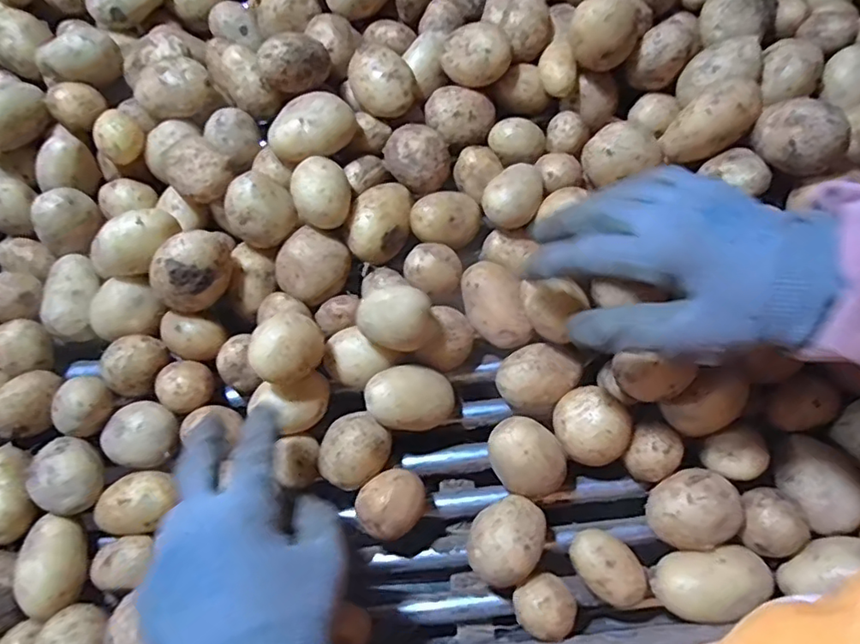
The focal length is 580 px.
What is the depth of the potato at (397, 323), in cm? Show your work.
Edges: (355, 320), (437, 320)
True size ~ 5.3 cm
Size in pixels = 437 - 355 = 82 px
Depth = focal length * true size / size in pixels = 580 * 5.3 / 82 = 37.5 cm
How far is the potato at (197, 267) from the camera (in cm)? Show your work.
Edges: (148, 271), (233, 271)
True size ~ 5.7 cm
Size in pixels = 233 - 148 = 85 px
Depth = focal length * true size / size in pixels = 580 * 5.7 / 85 = 38.9 cm
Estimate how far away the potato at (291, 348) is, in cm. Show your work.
Edges: (247, 349), (325, 349)
True size ~ 5.0 cm
Size in pixels = 325 - 247 = 78 px
Depth = focal length * true size / size in pixels = 580 * 5.0 / 78 = 37.2 cm
